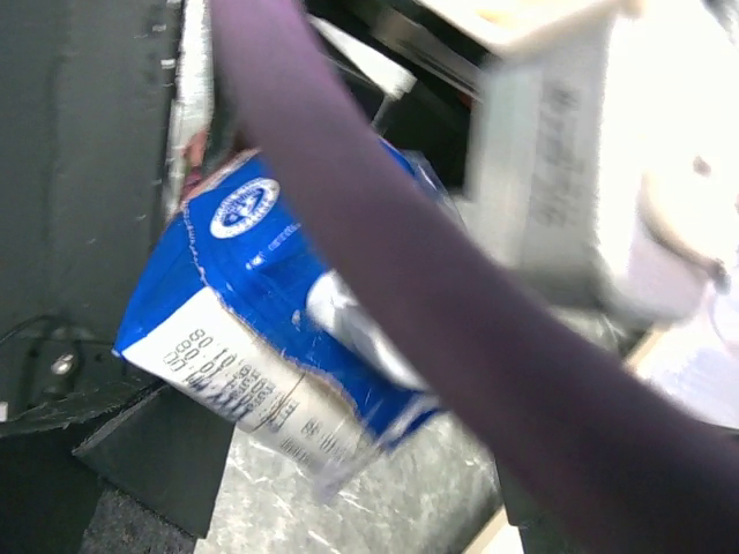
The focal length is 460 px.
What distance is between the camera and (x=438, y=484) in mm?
419

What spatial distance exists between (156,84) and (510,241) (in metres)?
0.316

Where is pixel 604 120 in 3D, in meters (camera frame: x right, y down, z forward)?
(0.028, -0.019, 0.056)

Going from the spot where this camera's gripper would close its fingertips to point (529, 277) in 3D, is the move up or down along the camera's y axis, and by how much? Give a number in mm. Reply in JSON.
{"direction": "up", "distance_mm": 18}

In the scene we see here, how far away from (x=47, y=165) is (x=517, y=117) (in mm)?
332

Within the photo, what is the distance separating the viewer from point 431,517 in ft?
1.392

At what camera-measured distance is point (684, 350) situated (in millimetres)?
369

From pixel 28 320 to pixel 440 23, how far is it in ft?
1.128

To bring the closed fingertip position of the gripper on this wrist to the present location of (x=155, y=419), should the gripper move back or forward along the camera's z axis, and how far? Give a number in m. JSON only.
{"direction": "back", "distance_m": 0.063}

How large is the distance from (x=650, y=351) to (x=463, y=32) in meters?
0.367

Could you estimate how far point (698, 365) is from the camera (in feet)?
1.185

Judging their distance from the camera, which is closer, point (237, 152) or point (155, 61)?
point (237, 152)

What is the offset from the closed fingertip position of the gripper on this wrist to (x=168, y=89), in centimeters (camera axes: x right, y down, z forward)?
(-13.7, -14.4, 15.7)

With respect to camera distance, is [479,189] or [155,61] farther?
[155,61]

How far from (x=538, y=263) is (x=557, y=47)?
0.103 feet

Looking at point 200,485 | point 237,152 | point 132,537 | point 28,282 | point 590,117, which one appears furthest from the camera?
point 28,282

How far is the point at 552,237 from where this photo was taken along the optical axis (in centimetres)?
6.0

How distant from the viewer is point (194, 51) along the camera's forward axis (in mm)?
306

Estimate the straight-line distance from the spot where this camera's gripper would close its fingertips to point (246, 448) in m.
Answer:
0.271

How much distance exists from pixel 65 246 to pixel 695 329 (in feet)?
1.596

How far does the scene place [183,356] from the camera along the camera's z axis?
77mm

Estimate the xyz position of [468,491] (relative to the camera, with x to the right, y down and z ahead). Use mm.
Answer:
(86, 206, 429)

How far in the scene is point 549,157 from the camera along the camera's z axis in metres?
0.063

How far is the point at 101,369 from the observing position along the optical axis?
0.322 meters

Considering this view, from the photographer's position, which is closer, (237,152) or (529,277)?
(529,277)

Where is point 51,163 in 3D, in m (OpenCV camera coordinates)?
(-0.215, -0.073, 0.295)

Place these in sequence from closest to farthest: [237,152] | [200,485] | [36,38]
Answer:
[200,485] → [237,152] → [36,38]
